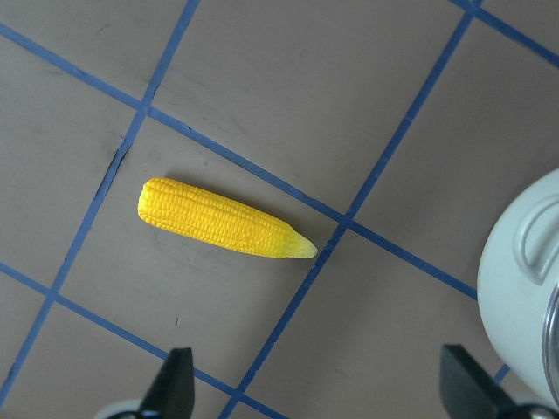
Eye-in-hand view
What distance separates the spot at <279, 183> from the camera? Report lengths in centimeters. Leave out the unit.
Answer:
42.4
Need depth of the spot at <36, 36> from the camera. Report lengths in centimeters. Leave out the unit.
Answer:
40.7
Find the real distance, not the image one, between the spot at <382, 250> and the spot at <438, 388>. Report lengths in centimeters. Leave out the unit.
Answer:
18.4
Tell me the distance from the viewpoint to the spot at <325, 253>. Report lengths in centimeters. Leave out the unit.
Answer:
43.5
depth of the spot at <438, 388>
Report lengths in centimeters. Leave out the unit.
Answer:
46.7
In this picture, how far from the camera is the spot at <382, 250>? Report lengths in centimeters. Leave out the unit.
Answer:
43.1
Estimate the distance from the camera to the spot at <170, 297>. Report lengths in centimeters. Leave out the unit.
Answer:
45.1
Tell me the distance from the viewpoint to the spot at <1, 51>. Report lengths in centimeters. Leave out the unit.
Answer:
41.1
